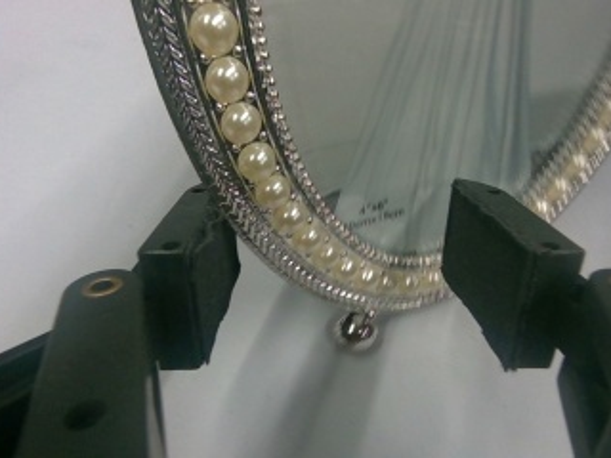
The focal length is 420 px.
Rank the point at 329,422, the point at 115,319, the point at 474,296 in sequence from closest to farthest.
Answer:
the point at 115,319, the point at 474,296, the point at 329,422

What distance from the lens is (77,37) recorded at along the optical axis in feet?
0.656

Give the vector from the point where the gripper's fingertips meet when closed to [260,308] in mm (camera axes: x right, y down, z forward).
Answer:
(-22, 29, 23)

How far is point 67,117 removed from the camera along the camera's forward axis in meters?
0.170

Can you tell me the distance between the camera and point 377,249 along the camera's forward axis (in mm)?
100

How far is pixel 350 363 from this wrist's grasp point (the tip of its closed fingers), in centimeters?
4.8

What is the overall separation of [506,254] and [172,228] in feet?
0.209

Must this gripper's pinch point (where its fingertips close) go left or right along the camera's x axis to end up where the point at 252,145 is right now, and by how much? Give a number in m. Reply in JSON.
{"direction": "left", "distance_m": 0.017}

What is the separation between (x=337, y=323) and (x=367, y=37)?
83 millimetres

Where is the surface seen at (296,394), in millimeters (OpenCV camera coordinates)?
(-2, 47, 117)

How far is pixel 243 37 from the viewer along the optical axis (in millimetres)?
71

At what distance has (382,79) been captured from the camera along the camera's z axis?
0.298 feet

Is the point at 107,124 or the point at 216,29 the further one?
the point at 107,124

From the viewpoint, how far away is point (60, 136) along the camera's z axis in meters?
0.163

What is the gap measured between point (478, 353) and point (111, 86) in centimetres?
18.0

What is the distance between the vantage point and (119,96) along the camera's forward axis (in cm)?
18.0

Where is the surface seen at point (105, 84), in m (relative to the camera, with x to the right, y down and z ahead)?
(-0.087, -0.063, 0.183)

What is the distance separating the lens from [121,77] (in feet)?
0.612

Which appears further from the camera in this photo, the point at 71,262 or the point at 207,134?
the point at 71,262

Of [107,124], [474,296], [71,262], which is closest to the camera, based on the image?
[474,296]

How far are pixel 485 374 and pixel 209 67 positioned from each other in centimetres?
11.5

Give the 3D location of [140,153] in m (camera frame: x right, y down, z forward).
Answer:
(-0.064, -0.029, 0.162)

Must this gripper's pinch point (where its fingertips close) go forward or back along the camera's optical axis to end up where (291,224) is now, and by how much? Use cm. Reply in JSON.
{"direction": "back", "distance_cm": 2.3}

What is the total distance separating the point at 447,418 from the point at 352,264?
58 mm

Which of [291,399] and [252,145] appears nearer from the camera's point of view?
[252,145]

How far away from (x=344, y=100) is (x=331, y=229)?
28 mm

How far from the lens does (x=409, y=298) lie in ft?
0.359
